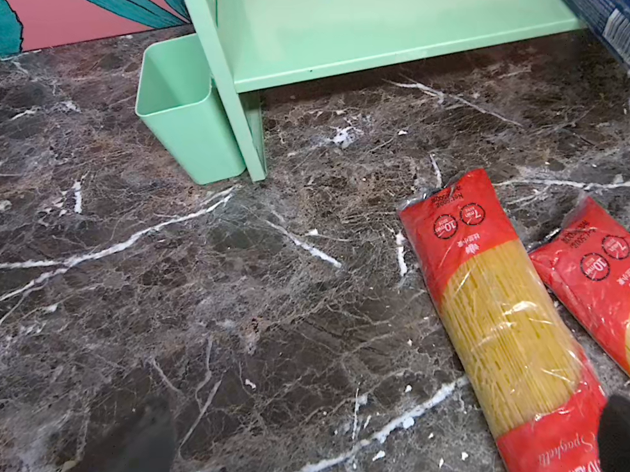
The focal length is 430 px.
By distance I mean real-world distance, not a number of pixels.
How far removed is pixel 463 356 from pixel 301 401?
0.122 meters

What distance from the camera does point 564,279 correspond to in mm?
318

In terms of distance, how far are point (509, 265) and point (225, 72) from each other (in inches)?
9.98

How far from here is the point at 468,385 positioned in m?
0.321

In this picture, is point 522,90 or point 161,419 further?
point 522,90

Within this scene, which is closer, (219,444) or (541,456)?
(541,456)

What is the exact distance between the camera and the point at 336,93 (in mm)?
487

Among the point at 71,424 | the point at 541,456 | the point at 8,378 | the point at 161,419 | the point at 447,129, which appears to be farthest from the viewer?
the point at 447,129

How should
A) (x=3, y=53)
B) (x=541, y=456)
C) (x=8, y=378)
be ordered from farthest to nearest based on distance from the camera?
1. (x=3, y=53)
2. (x=8, y=378)
3. (x=541, y=456)

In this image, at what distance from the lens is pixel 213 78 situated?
1.056 ft

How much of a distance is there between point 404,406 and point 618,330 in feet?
0.534

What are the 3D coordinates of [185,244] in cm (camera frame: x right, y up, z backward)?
(-11.3, -0.4, -42.0)

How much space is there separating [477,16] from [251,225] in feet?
0.874

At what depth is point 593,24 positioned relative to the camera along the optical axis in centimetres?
29.4

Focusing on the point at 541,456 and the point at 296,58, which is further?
the point at 296,58

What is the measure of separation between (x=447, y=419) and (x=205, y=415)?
174 millimetres

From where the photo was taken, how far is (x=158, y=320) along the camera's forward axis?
1.278ft

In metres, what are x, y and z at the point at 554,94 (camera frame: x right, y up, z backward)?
(0.273, 0.150, -0.440)

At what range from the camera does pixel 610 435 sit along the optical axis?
89 millimetres

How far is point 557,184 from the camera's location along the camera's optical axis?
1.267 ft

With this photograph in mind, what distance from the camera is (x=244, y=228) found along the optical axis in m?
0.418

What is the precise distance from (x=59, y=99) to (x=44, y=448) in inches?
14.24

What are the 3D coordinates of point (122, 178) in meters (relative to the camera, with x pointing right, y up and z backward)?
(-0.190, 0.059, -0.470)
